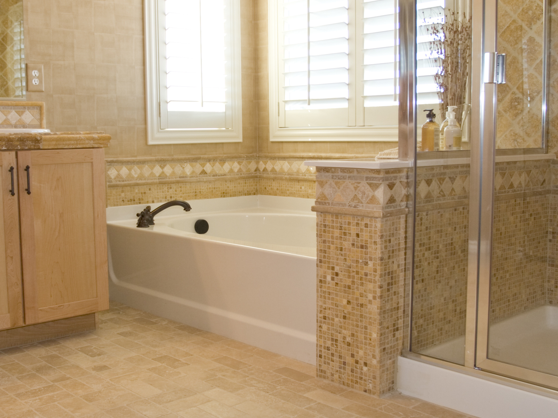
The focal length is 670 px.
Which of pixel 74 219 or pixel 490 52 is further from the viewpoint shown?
pixel 74 219

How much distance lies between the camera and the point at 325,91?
376 centimetres

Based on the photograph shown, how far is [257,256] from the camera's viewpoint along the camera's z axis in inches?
107

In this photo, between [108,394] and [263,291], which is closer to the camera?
[108,394]

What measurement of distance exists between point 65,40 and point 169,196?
1.03m

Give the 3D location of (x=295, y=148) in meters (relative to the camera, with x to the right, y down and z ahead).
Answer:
(0.10, -0.36, 4.02)

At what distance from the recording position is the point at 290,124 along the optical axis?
4.00m

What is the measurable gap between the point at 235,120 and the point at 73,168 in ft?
5.05

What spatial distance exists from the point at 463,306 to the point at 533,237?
0.30 meters

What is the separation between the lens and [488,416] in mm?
2048

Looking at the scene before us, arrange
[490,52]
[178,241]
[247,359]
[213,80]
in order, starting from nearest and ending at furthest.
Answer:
[490,52] < [247,359] < [178,241] < [213,80]

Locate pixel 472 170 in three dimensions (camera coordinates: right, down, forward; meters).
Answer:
(0.58, -0.12, 2.08)

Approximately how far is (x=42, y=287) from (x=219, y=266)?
2.43 ft

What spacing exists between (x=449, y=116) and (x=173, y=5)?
84.2 inches

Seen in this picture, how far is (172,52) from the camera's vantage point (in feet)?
12.3

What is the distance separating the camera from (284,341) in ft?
8.61

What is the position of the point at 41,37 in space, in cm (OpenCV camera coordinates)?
(-118, -85, 324)

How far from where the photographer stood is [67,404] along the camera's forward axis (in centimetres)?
214

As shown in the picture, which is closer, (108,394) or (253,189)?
(108,394)

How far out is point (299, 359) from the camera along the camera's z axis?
257 cm

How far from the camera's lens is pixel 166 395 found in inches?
87.2

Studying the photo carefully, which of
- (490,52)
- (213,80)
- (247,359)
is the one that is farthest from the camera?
(213,80)

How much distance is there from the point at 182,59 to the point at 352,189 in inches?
77.1
